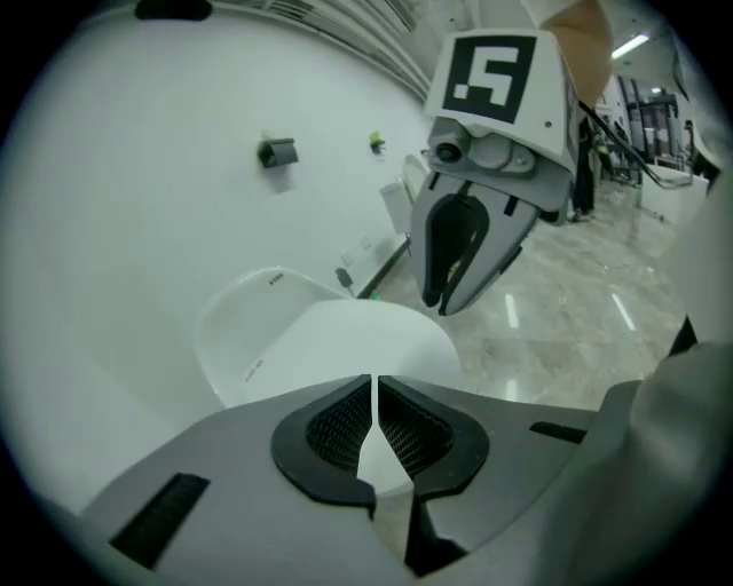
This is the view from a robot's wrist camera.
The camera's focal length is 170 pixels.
Report the depth value at the spot at pixel (428, 199). Give it in cm. Answer: Around 13.8 centimetres
How far from the camera would you say the spot at pixel (243, 302) is? Give it in cm. Answer: Around 39.9 centimetres
Please compute the straight-line distance between the spot at pixel (428, 199) and the spot at pixel (521, 196). Give it in cm. Answer: Around 7.6 centimetres
From the spot at pixel (243, 302), how far is the spot at pixel (365, 228)? Give it in cm. Answer: Around 110.2 centimetres
